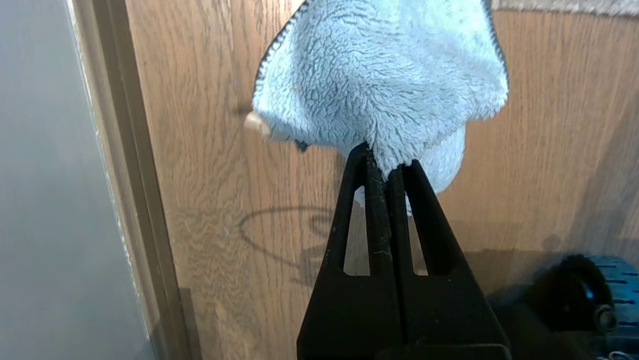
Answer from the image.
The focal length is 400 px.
What distance separates the cloth located at <383, 84> from the camera? [cm]
Approx. 12.6 cm.
What distance separates the point at <159, 318> from the camera? [cm]
Approx. 58.3 cm.
What distance separates the point at <563, 109> from the camera? [cm]
Approx. 45.9 cm.
What distance separates the point at <271, 238> from the camera? [cm]
Approx. 57.6 cm.
What distance separates the point at <608, 76> from the camera? [cm]
Approx. 43.7 cm.
